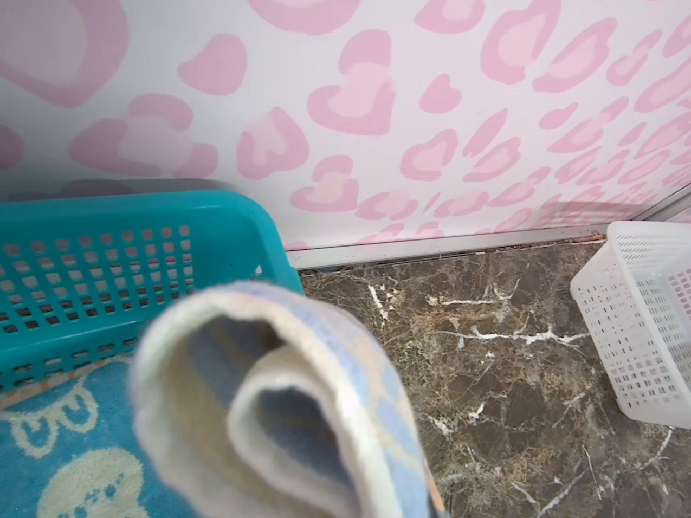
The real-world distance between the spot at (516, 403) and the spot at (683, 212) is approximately 58.5 cm.
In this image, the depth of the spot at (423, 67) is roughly 24.7 cm.
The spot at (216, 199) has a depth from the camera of 25.9 cm.
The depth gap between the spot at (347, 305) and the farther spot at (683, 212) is 26.7 cm.
